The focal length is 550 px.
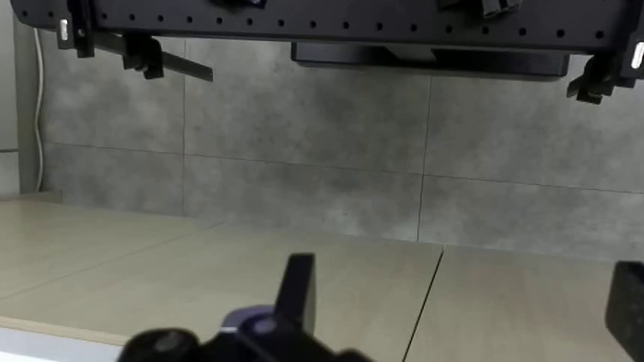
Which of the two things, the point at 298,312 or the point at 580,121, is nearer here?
the point at 298,312

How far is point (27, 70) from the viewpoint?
62.89 inches

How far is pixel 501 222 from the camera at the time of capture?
127.6 centimetres

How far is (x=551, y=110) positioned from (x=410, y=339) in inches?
32.89

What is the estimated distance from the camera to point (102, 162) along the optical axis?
1.59 m

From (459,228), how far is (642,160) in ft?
1.42

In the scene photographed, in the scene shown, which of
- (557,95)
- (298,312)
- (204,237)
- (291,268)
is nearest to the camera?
(298,312)

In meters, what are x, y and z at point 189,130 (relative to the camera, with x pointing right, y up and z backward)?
(-0.350, 0.132, -1.504)

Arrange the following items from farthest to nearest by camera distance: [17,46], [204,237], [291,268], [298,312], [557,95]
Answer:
[17,46] → [557,95] → [204,237] → [291,268] → [298,312]

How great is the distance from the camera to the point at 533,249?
1.26m

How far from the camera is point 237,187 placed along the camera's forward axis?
1.48 m

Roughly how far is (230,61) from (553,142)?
82.6 cm

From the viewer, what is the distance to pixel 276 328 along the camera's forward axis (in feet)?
0.38

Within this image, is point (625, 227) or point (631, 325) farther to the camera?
point (625, 227)

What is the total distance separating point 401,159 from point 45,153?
1.03 metres

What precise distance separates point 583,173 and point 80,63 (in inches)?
52.95

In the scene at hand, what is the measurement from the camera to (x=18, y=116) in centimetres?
157.0

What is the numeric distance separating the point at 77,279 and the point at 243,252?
29.5 centimetres

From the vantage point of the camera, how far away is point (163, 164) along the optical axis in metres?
1.54

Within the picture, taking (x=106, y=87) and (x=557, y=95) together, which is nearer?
(x=557, y=95)

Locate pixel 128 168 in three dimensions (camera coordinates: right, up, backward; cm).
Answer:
(-53.3, 3.2, -157.0)

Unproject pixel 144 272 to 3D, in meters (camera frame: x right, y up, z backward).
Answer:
(-0.266, -0.140, -0.838)

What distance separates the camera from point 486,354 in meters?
0.56
